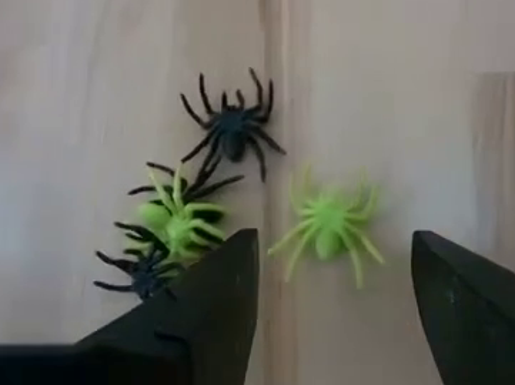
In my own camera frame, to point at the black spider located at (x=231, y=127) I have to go up.
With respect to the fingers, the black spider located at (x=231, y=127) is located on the left.
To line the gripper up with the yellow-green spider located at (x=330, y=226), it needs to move 1 mm to the left.
